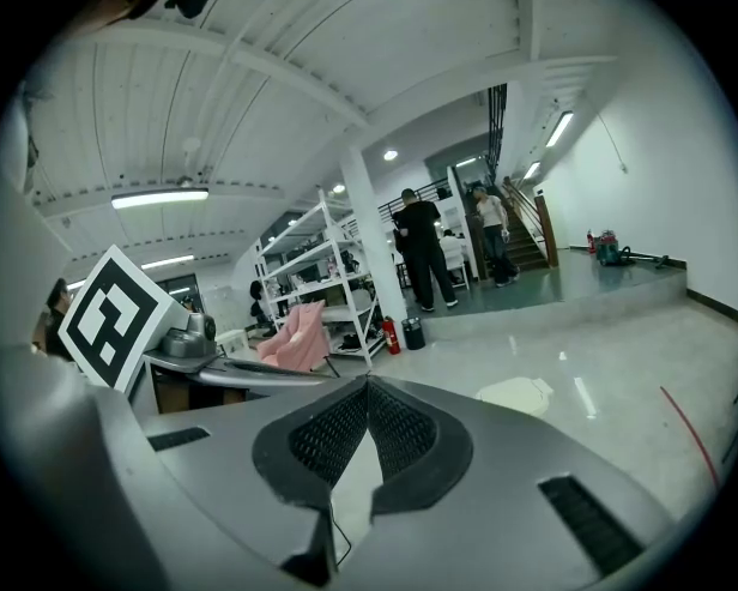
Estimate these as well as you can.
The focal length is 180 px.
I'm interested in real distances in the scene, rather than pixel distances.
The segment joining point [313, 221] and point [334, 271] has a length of 0.71 m.
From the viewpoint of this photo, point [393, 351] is 2.06 m away.
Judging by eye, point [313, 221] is 2.07 m from the camera.
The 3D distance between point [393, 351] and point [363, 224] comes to 1.53 m.
